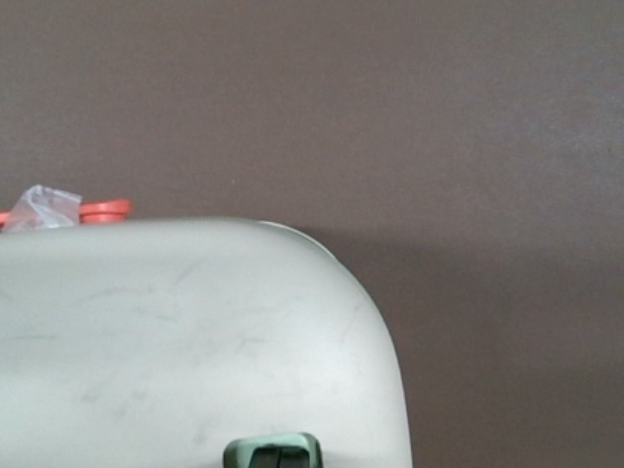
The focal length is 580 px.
Input: Which is at less depth: the point at (555, 314) or the pale green button @ (278, 441)?
Output: When the point at (555, 314) and the pale green button @ (278, 441) are compared by distance to the camera, the closer is the pale green button @ (278, 441).
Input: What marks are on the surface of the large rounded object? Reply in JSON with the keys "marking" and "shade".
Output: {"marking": "scuffs and smudges", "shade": "darker grey"}
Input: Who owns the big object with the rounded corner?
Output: The photo doesn't show who owns it, so I can't tell.
Input: Is it the case that the point at (151, 246) lies farther from the camera than the point at (256, 50)? (yes/no)
Output: No.
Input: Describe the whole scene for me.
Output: A large pale grey object with a rounded corner fills the lower left, with a small greenish fitting that has a dark middle at the bottom edge. Behind it, at the left, are part of an orange-red object and a piece of clear plastic. The rest of the view is a plain brown surface.
Input: What's the z-distance of the point at (108, 200) from the camera, in centimetres?
Output: From the lens, the point at (108, 200) is about 33.2 cm away.
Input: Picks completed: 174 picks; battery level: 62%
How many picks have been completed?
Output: 174 picks
